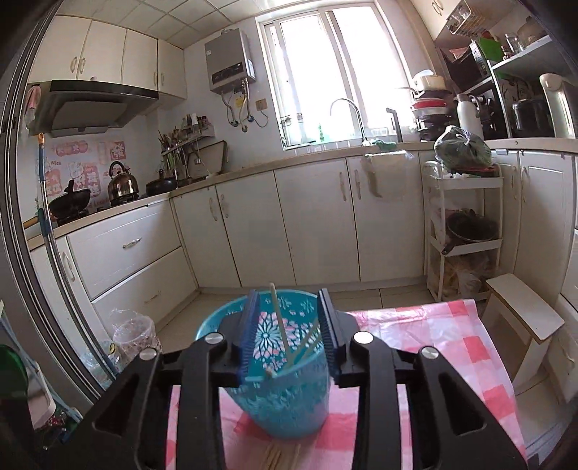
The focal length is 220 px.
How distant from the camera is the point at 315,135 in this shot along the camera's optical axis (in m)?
1.547

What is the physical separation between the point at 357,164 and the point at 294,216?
0.422m

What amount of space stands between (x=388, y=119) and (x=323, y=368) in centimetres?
172.9

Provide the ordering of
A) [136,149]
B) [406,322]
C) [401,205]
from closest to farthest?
[406,322]
[401,205]
[136,149]

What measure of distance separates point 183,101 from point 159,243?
1383 millimetres

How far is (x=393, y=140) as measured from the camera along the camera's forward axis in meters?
1.343

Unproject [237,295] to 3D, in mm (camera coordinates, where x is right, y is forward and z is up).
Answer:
(-346, 1442, -359)

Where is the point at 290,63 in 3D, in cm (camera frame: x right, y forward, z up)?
(1.2, 138.9, 146.3)

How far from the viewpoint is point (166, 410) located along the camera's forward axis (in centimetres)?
5.2

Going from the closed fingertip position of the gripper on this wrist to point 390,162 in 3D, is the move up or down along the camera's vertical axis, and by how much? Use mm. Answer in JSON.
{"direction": "up", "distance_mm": 369}

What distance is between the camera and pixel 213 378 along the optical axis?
2.42 inches

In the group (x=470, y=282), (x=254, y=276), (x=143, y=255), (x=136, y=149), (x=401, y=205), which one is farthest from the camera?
(x=136, y=149)

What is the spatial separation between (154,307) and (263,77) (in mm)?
1834

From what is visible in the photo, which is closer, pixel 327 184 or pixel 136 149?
pixel 327 184

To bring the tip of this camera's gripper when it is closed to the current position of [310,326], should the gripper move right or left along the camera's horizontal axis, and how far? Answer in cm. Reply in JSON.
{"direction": "right", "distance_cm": 2.3}

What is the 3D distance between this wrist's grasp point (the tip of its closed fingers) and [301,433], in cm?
19.5

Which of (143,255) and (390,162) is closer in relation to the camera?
(390,162)

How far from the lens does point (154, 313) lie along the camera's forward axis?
1100 millimetres

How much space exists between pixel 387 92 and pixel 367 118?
0.292 meters

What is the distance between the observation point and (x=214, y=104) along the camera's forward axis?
5.085ft

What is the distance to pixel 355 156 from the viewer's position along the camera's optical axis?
0.979 meters

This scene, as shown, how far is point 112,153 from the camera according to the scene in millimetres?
1270

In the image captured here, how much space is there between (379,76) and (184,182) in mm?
1786

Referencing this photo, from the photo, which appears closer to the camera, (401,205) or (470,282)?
(470,282)

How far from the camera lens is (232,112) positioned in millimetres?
1546

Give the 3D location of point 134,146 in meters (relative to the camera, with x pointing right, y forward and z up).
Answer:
(-1.376, 1.481, 0.848)

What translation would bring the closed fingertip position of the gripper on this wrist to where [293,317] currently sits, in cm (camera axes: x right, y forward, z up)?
(0.4, 12.3, -5.3)
